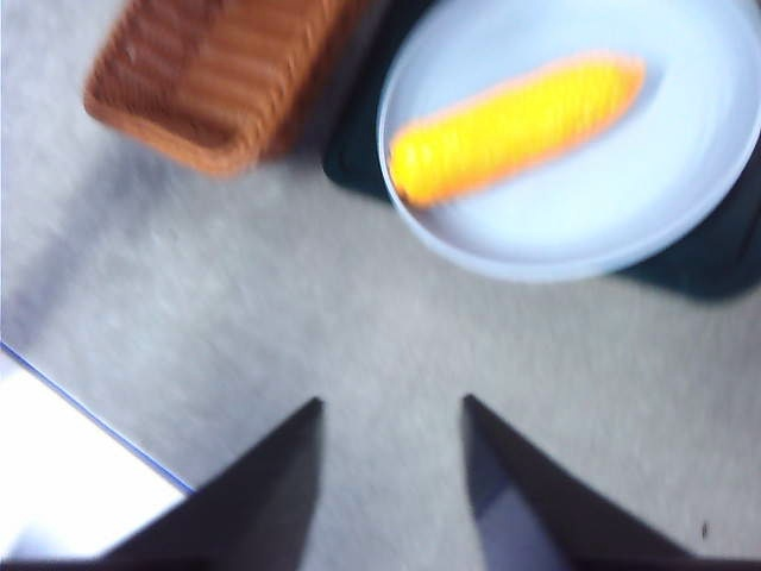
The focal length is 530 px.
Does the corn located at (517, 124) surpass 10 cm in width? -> no
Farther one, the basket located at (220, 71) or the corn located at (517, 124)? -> It's the basket.
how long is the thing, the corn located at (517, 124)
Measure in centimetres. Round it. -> It comes to about 14 cm.
